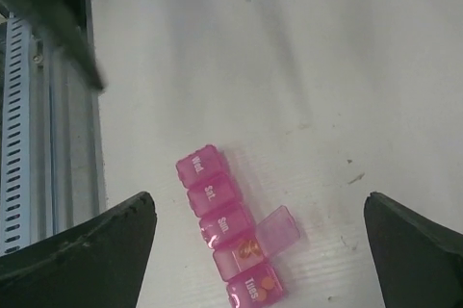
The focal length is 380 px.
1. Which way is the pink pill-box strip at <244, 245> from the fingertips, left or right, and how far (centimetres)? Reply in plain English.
The sideways correction needed to align the end effector with the pink pill-box strip at <244, 245> is 1.4 centimetres left.
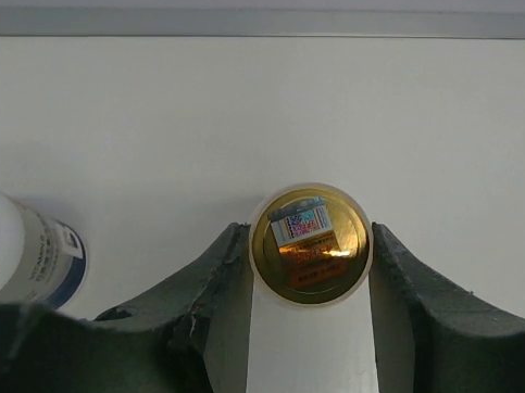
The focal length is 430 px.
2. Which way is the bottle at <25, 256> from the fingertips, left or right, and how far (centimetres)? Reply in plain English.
The sideways correction needed to align the end effector with the bottle at <25, 256> is 11.1 centimetres left.
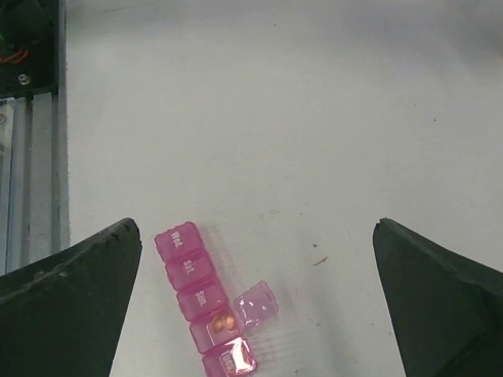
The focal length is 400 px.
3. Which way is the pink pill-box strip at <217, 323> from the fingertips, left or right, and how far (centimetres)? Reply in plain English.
The sideways correction needed to align the end effector with the pink pill-box strip at <217, 323> is 3.6 centimetres left.
